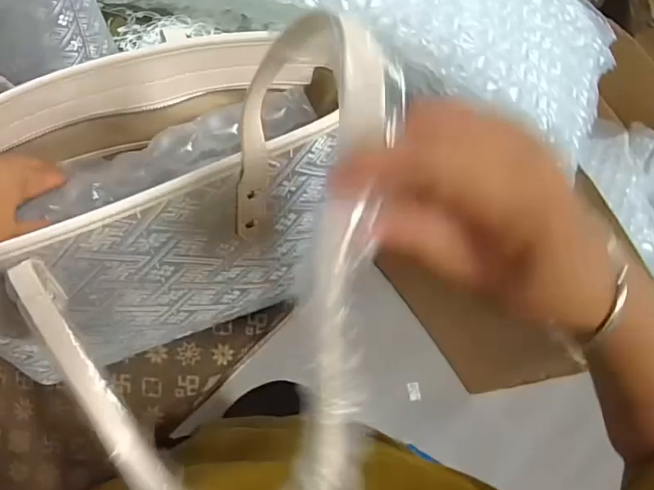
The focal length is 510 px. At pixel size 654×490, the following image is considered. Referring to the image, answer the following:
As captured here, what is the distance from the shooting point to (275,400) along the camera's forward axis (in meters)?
0.684

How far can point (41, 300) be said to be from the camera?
0.218m

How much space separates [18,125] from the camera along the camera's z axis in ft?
0.929

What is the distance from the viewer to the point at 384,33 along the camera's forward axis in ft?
1.660

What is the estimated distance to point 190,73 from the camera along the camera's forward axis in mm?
321

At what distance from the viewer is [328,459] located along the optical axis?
0.160 metres

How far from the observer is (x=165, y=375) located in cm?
46.7
